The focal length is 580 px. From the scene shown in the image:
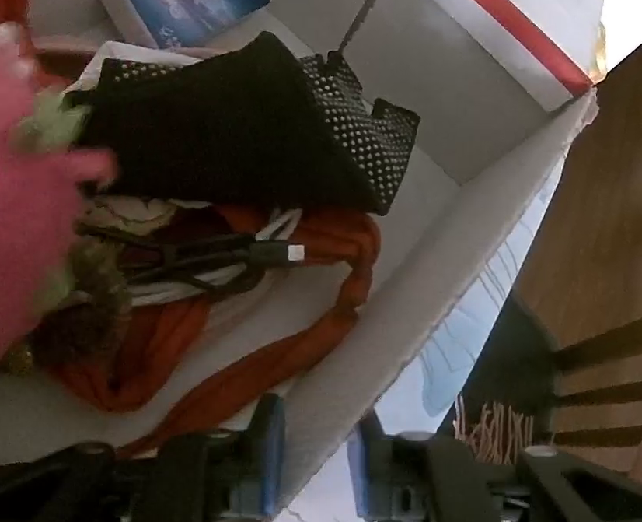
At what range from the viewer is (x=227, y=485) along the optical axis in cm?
8.7

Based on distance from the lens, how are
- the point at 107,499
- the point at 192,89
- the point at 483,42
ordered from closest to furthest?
the point at 107,499 < the point at 192,89 < the point at 483,42

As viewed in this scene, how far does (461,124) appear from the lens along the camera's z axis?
0.263 m

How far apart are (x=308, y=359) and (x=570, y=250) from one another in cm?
132.3

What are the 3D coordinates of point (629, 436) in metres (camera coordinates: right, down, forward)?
(0.304, 0.171, 0.490)

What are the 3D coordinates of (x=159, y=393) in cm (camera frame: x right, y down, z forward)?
(-6.6, 5.4, 22.4)

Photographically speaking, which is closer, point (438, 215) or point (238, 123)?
point (238, 123)

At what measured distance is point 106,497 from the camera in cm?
7.8

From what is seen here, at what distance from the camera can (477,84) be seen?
0.239 m

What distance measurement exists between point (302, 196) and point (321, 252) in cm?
2.5

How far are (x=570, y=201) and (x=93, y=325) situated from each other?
1463 mm

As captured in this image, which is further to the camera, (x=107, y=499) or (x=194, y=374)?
(x=194, y=374)

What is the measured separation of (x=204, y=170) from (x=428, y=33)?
12.2 cm

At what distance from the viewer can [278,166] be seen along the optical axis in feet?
0.645

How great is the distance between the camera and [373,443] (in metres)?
0.102

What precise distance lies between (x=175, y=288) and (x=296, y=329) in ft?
0.210

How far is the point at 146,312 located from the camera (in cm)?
20.7

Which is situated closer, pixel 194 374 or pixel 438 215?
pixel 194 374

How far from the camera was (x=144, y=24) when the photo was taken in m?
0.237

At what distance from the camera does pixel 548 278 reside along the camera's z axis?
1.317m

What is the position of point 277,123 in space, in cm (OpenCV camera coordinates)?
(-1.4, -4.6, 18.8)

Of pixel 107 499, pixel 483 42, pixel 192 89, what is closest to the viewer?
pixel 107 499

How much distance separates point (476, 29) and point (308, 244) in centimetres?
11.3
